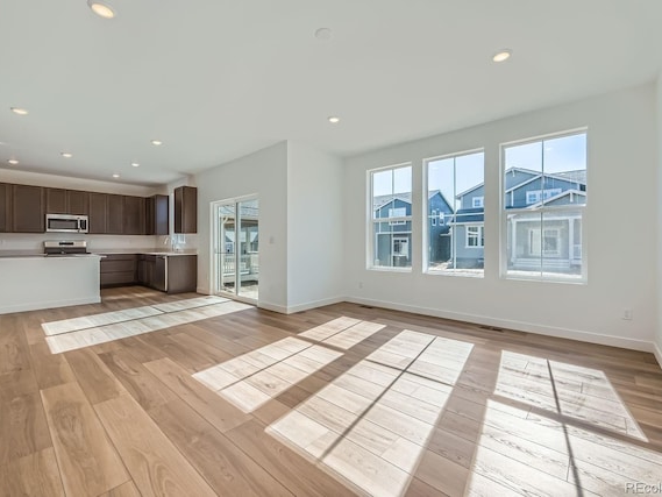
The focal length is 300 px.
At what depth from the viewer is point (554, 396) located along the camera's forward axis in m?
2.36

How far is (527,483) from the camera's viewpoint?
59.6 inches

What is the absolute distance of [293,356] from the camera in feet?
10.2

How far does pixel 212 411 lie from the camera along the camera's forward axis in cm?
212

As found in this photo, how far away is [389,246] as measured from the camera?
5391 millimetres

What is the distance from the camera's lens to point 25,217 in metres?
6.34

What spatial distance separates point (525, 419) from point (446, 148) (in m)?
3.68

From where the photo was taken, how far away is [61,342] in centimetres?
349

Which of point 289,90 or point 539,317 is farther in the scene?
point 539,317

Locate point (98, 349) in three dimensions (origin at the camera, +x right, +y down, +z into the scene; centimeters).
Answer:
(-256, 111, 327)

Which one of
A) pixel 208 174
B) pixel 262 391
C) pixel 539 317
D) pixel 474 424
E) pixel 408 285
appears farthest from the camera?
pixel 208 174

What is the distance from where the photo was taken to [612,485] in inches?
59.3

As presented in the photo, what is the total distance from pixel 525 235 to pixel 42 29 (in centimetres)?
524

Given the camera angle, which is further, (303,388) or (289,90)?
(289,90)

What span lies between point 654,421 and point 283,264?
4210mm

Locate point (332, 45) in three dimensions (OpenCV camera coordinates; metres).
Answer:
(0.01, -1.66, 2.46)

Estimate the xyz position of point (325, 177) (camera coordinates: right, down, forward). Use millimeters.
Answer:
(-115, -1301, 5515)

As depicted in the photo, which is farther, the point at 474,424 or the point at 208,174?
the point at 208,174

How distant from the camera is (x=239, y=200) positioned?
5.91 m

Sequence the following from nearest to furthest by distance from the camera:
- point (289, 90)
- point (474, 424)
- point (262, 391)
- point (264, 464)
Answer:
point (264, 464), point (474, 424), point (262, 391), point (289, 90)

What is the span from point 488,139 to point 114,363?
5168 mm

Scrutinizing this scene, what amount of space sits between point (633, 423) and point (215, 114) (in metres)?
4.82

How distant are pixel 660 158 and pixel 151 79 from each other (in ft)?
16.5
